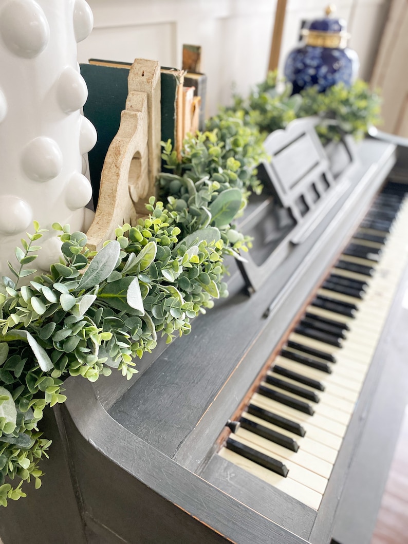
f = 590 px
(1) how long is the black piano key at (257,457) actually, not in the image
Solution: around 3.7 inches
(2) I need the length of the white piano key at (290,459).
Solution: around 5.8 inches
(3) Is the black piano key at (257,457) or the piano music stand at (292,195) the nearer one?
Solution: the black piano key
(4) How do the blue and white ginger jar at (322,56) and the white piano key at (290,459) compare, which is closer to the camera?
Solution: the white piano key
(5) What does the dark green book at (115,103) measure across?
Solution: around 5.8 inches
